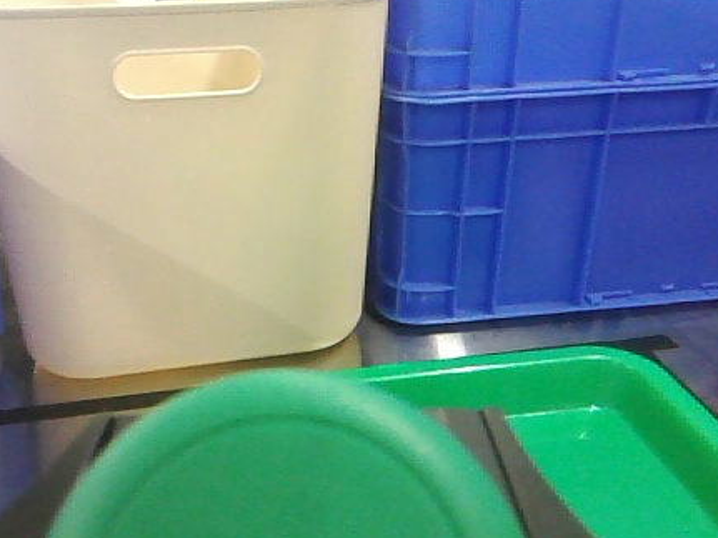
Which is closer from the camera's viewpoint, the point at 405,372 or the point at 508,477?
the point at 508,477

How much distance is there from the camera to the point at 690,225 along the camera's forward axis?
587 mm

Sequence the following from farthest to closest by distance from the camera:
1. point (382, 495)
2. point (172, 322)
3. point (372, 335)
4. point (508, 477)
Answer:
point (372, 335)
point (172, 322)
point (508, 477)
point (382, 495)

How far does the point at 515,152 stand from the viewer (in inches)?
20.85

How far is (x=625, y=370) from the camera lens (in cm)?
48.2

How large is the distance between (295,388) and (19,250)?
42.5cm

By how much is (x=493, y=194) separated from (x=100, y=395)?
278 millimetres

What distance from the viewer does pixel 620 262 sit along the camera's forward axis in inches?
23.13

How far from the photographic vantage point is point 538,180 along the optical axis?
543 mm

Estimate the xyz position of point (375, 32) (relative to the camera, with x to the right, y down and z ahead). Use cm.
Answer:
(0.9, -13.2, 45.8)

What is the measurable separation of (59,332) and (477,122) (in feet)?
0.93

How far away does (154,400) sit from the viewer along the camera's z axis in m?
0.49

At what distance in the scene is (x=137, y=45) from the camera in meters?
0.41

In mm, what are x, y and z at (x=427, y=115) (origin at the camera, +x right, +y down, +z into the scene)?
(42, -94, 505)

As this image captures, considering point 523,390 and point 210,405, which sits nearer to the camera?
point 210,405

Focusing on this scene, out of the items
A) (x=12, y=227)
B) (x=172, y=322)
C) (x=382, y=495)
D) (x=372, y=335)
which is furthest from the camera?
(x=372, y=335)

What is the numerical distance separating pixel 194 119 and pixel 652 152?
0.993ft

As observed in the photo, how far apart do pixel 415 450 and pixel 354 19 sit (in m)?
0.40

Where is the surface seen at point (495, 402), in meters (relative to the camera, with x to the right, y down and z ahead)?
(0.078, 0.076, 0.479)

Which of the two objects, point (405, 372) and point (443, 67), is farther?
point (443, 67)

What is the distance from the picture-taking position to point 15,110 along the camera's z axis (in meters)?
0.41

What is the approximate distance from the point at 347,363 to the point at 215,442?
45.9 cm

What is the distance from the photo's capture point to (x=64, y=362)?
491mm
